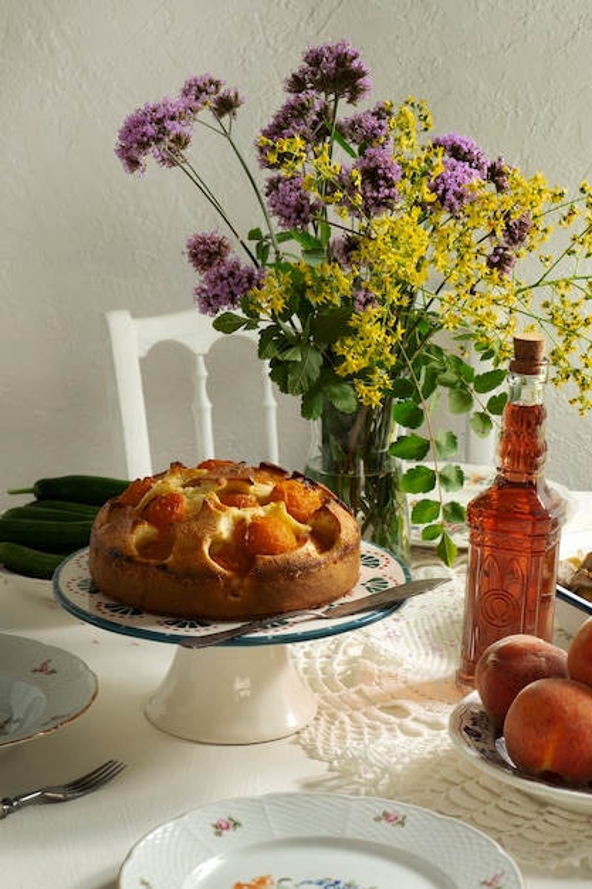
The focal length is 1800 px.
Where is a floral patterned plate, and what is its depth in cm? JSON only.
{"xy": [317, 848], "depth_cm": 127.7}
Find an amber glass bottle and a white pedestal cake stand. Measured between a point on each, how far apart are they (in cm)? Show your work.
Amber glass bottle: pixel (514, 523), depth: about 152.2 cm
White pedestal cake stand: pixel (232, 668), depth: about 148.1 cm
Difference in the image plane: about 26.5 cm
Depth difference = 152.2 - 148.1 = 4.1 cm
Straight-line distance = sqrt(difference in the image plane^2 + depth difference^2) = sqrt(26.5^2 + 4.1^2) = 26.8 cm
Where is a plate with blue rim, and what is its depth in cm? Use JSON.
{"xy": [183, 629], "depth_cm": 140.6}
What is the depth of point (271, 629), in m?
1.393
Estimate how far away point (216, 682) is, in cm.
147.2
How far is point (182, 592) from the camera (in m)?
1.428
